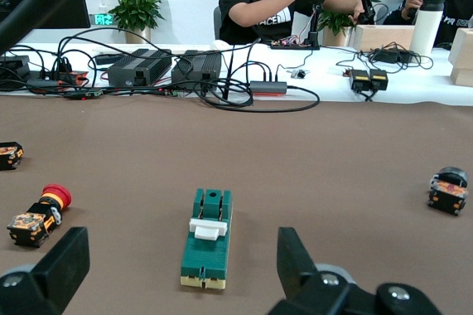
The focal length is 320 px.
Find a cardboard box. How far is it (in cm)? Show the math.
Position in the image: (460, 55)
Opposite edges: (460, 28), (460, 68)
Size in the image = 68 − 28 = 40 px
Real size ≈ 11.2 cm
Depth = focal length × real size / size in the image = 320 × 11.2 / 40 = 89.6 cm
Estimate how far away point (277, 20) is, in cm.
161.1
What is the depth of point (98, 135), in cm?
62.2
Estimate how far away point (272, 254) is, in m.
0.355
